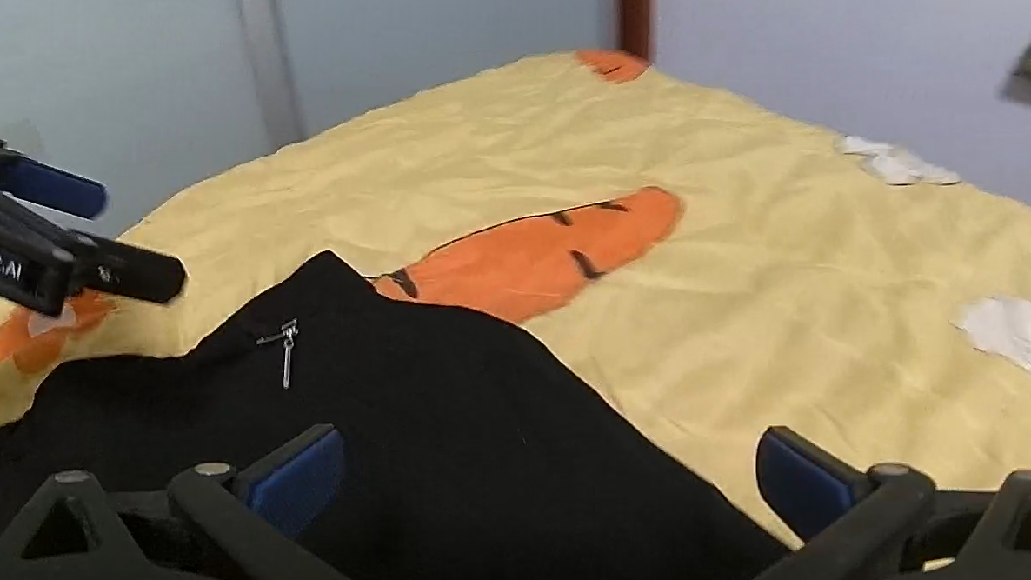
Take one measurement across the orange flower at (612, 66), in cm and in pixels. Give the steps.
Physical size ≈ 6.2 cm
Edges: (586, 66), (648, 66)
Size in the image = 648 − 586 = 62 px
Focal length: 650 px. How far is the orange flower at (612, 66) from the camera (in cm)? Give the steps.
Depth = focal length × physical size / size in the image = 650 × 6.2 / 62 = 65.0 cm
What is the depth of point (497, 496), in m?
0.227
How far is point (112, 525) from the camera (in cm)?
6.2
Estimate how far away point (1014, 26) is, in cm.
77.2
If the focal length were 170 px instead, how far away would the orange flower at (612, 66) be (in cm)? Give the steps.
Depth = focal length × physical size / size in the image = 170 × 6.2 / 62 = 17.0 cm
